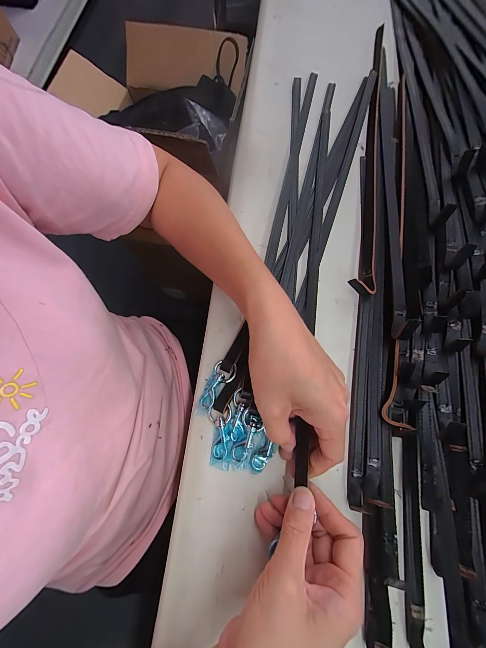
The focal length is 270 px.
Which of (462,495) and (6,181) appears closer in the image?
(6,181)

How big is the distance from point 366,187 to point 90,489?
0.443 m

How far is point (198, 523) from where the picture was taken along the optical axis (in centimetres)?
23.1

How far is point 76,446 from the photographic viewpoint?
21.8 cm

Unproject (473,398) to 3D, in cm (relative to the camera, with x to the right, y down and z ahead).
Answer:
(21.4, 6.9, 24.7)

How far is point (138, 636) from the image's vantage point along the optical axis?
314 mm

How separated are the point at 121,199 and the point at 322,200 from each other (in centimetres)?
23.1

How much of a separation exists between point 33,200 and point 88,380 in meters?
0.144

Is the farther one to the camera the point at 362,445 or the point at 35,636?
the point at 35,636

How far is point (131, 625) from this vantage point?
0.322 m

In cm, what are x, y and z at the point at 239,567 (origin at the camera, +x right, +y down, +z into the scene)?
(-0.3, 20.3, 22.2)

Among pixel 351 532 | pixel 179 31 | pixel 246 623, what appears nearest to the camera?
pixel 246 623

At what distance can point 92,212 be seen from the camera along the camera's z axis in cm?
23.2

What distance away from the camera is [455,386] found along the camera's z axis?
9.94 inches

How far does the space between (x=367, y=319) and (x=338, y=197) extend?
0.551 feet

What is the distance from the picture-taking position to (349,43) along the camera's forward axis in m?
0.503

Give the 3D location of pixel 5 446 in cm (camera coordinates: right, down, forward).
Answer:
(-16.0, 8.3, 18.0)

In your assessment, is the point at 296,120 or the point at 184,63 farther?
the point at 184,63

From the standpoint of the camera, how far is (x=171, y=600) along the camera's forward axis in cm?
21.2

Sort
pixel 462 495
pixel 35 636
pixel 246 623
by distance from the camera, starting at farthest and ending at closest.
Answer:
1. pixel 35 636
2. pixel 462 495
3. pixel 246 623

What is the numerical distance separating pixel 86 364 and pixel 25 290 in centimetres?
7.0

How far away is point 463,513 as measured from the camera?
0.227 meters

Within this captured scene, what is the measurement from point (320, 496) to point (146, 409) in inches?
7.93
